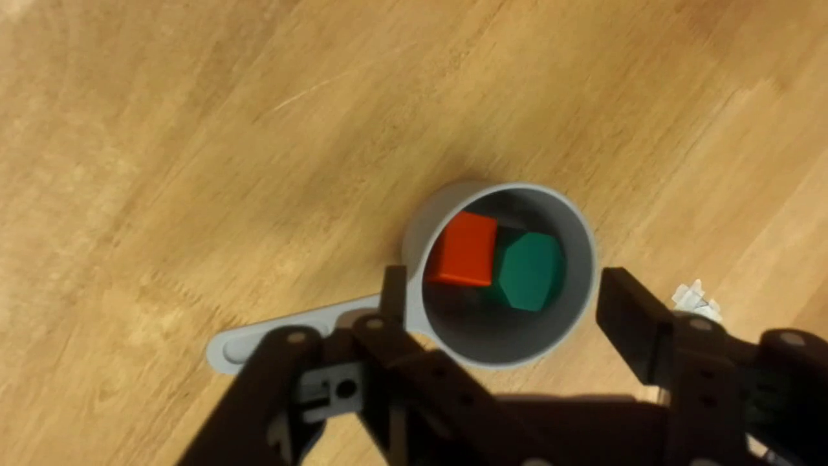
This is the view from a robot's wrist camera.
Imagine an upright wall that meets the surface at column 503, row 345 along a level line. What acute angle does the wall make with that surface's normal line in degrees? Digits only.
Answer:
84
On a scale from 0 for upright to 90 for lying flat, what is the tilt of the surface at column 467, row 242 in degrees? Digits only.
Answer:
74
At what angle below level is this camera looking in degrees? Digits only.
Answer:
71
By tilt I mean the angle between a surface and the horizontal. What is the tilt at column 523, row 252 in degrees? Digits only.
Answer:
3
